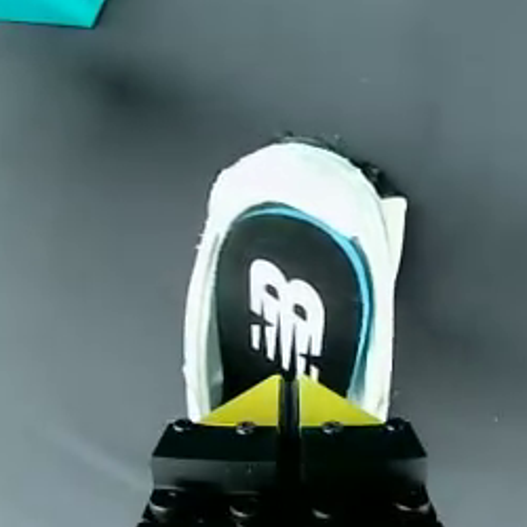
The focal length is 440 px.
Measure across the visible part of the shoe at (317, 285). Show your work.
Real size ≈ 7.6 cm
Edges: (192, 275), (392, 292)
Size in the image = √((392 − 192)² + (292 − 275)²) = 201 px
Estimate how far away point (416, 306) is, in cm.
23.4
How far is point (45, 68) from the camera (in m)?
0.269
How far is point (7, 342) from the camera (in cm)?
27.9
